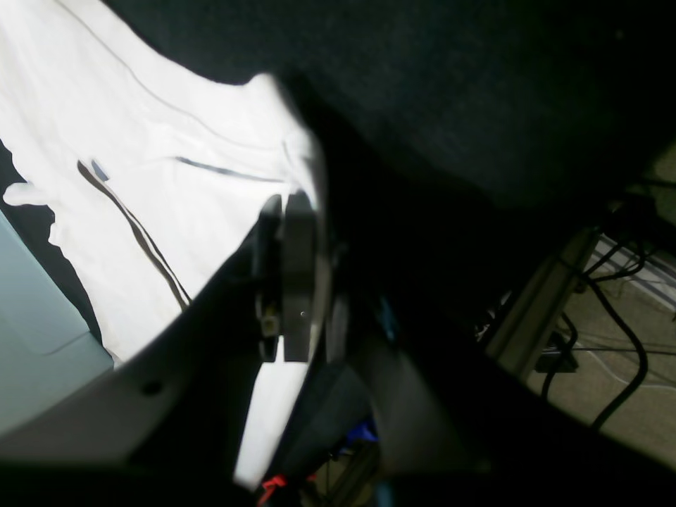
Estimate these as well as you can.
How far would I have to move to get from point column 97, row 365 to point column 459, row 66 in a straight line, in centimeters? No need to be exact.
85

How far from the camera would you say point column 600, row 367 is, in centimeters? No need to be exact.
87

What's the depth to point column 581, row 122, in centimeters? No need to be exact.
8

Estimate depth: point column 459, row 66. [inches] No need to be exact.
3

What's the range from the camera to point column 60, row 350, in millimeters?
707

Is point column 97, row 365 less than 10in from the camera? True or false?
False

